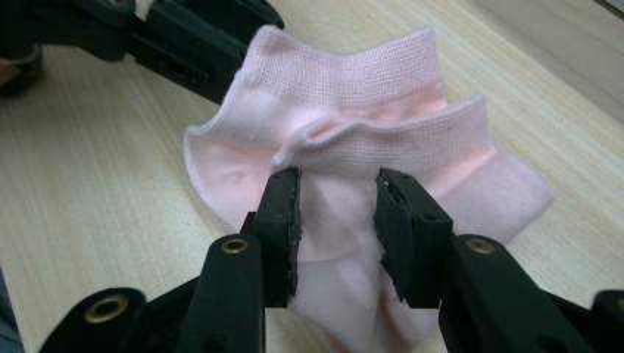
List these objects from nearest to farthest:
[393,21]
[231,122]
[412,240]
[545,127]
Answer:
[412,240], [231,122], [545,127], [393,21]

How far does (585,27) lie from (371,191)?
0.418 feet

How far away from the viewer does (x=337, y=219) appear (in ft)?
0.315

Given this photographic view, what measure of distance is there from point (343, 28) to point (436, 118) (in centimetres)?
8.3

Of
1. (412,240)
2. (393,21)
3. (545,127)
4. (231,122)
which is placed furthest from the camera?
(393,21)

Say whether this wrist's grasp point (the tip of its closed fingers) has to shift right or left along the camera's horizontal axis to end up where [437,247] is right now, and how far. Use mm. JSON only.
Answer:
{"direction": "right", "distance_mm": 18}

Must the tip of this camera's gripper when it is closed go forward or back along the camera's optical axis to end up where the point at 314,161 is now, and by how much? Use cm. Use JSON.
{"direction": "back", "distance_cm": 1.9}

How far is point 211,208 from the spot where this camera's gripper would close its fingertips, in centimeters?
4.6

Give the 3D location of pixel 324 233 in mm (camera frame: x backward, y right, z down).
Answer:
(-96, 4, 17)

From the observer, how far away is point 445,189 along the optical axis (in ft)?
0.313

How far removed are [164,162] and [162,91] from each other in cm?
3.6

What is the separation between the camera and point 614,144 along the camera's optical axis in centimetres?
11.8

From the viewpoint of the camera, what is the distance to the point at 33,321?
0.114m

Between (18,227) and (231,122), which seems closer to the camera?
(231,122)

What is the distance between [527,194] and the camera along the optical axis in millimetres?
101

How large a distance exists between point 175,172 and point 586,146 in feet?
0.521

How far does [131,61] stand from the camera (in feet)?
0.506

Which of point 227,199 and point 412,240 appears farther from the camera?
point 227,199

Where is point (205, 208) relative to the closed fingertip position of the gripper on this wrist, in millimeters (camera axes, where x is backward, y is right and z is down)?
(-11, -50, 6)

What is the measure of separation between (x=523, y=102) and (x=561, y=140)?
20 millimetres

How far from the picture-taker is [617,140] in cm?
11.9

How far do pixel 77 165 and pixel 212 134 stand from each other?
0.081 metres

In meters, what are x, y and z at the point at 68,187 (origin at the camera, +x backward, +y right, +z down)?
(-0.132, -0.101, 0.005)

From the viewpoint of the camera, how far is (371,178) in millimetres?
97

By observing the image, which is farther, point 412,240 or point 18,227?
point 18,227

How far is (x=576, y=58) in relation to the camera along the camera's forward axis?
0.434 ft

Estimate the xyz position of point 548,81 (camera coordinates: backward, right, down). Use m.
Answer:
(-0.130, 0.097, -0.039)
